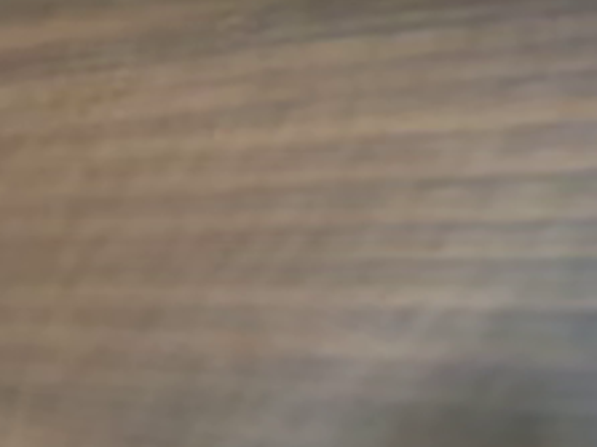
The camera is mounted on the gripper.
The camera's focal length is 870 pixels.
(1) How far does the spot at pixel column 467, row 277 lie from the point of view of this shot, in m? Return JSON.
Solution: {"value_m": 0.131}
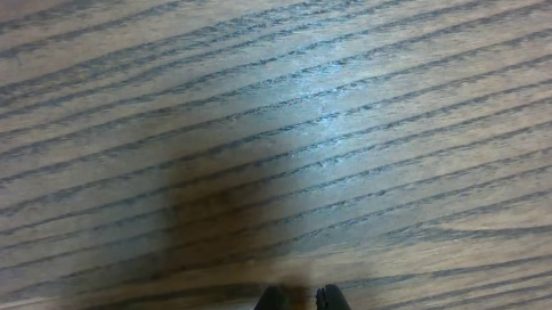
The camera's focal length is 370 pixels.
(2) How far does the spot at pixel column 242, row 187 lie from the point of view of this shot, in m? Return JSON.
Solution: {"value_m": 0.114}
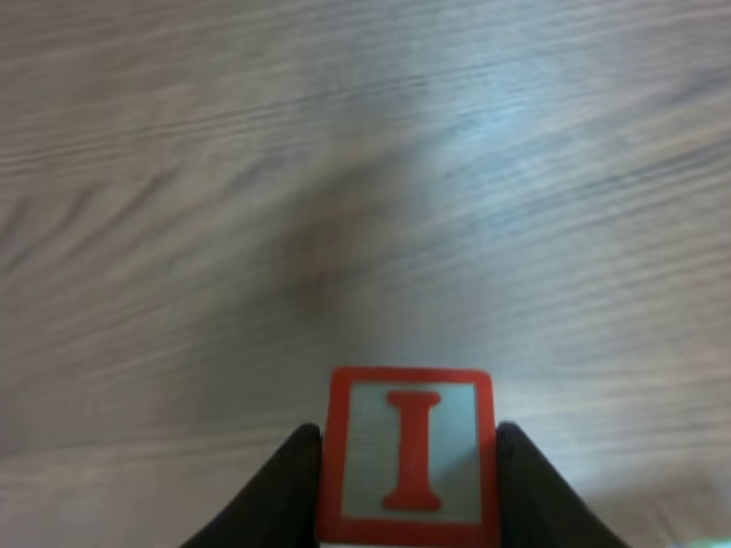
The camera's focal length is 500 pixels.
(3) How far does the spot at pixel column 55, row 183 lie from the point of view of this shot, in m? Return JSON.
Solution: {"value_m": 0.229}
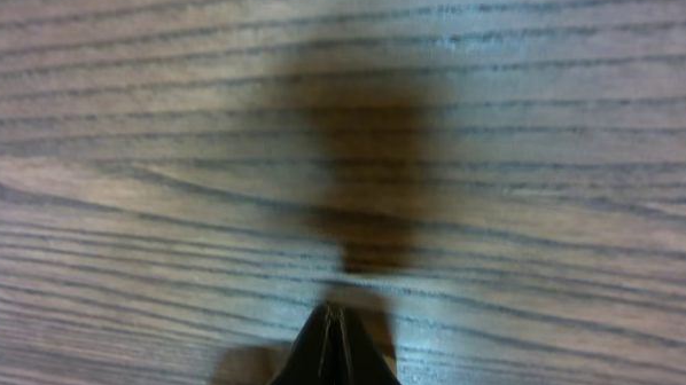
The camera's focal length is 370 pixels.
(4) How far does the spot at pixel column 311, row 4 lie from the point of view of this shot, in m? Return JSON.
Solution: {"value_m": 0.095}
